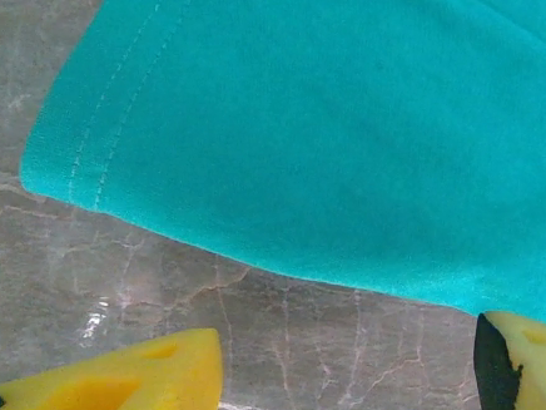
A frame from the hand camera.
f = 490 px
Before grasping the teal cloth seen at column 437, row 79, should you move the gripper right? yes
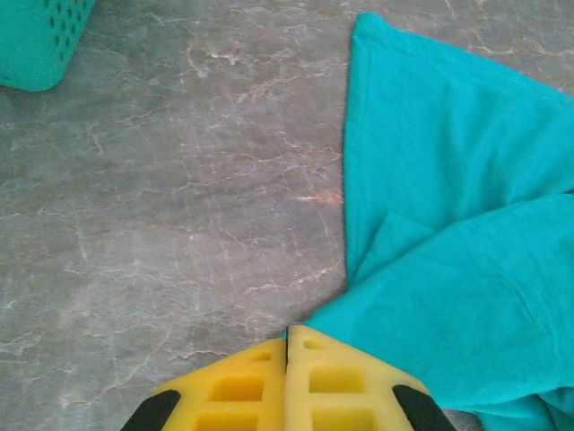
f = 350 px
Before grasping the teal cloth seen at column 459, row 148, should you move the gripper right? yes
